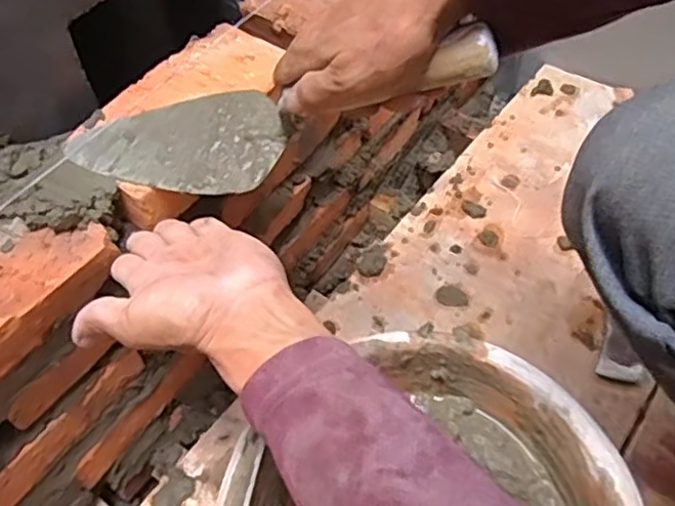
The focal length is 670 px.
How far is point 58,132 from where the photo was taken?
0.497 meters

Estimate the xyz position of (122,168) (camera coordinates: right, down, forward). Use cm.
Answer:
(-15.3, -6.0, 46.3)

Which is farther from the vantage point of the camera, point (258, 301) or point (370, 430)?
point (258, 301)

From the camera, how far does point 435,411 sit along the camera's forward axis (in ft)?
1.676

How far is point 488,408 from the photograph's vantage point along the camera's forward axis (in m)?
0.509

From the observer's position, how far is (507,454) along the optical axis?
1.606ft

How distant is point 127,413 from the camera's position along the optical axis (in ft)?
1.907

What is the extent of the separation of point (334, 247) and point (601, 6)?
46.2cm

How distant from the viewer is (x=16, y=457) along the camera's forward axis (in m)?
0.488

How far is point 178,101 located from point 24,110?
0.111 metres

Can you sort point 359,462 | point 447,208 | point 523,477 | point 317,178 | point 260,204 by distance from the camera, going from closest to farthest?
point 359,462, point 523,477, point 260,204, point 317,178, point 447,208

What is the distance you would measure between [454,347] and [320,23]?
24.7 centimetres

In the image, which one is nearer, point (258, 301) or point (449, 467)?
point (449, 467)

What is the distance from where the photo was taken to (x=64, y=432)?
0.517 m

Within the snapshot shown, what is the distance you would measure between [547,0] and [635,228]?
130mm

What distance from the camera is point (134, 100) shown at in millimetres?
508

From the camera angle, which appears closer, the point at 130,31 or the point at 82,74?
the point at 82,74

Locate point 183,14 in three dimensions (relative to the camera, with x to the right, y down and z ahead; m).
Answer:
(-0.178, -0.276, 0.748)

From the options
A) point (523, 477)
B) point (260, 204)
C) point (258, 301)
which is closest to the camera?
point (258, 301)

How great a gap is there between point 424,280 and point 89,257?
390 mm

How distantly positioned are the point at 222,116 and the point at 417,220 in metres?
0.354

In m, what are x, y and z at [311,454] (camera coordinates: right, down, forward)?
(-0.012, 0.089, 0.306)

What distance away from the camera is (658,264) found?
318 millimetres
